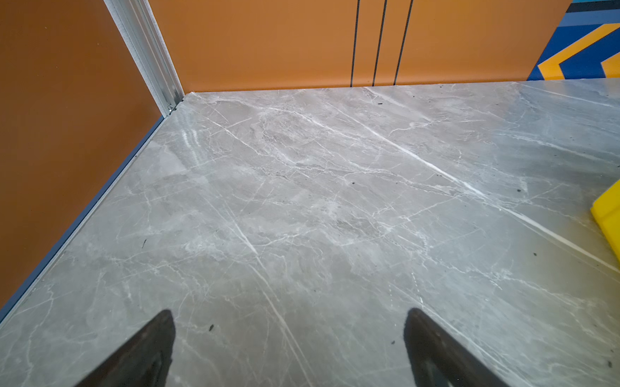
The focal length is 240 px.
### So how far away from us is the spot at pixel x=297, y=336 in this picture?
164mm

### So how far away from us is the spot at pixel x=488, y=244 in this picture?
205mm

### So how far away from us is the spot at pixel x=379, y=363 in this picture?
154mm

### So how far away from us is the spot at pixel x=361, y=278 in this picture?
189mm

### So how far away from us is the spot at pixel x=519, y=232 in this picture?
210mm

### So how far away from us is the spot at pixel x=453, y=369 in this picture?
75mm

